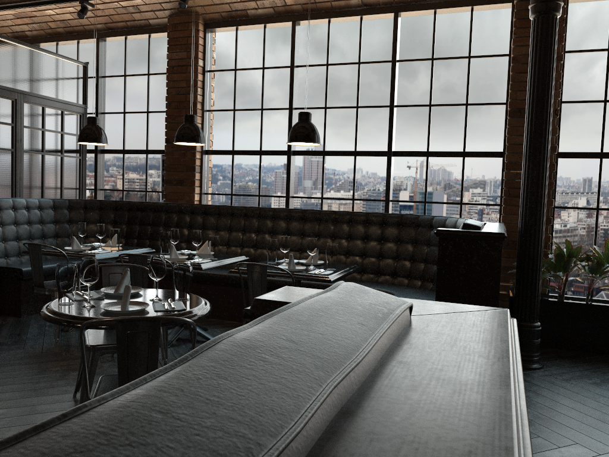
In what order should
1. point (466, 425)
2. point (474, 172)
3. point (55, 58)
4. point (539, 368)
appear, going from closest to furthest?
point (466, 425) < point (539, 368) < point (474, 172) < point (55, 58)

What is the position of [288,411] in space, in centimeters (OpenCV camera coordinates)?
(-1, 14, 40)

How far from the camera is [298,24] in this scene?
6.36m

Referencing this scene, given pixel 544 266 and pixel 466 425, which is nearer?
pixel 466 425

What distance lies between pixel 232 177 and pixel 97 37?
2842 mm

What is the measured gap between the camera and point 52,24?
7.37 m

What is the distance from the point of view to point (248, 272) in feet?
12.7

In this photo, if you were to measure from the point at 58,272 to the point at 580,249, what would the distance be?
4.48m

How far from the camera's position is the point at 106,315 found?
8.11ft

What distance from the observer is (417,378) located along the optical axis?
583 mm

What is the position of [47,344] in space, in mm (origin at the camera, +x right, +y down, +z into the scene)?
(-2194, 994, 4510)

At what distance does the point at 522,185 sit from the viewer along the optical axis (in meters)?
4.41

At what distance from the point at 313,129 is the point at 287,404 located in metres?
4.00

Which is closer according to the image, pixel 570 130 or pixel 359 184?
pixel 570 130

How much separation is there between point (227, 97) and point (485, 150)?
3.23m

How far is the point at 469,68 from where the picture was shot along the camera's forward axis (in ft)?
18.7

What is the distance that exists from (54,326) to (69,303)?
224 centimetres

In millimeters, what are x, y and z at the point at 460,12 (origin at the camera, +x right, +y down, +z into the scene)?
(1690, -2334, 5709)

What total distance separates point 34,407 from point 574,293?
16.3 ft

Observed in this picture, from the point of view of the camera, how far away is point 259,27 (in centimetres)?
654

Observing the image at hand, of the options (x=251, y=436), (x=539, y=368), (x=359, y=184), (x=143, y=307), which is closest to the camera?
(x=251, y=436)

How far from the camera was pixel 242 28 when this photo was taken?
21.7 feet

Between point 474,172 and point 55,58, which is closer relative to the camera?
point 474,172
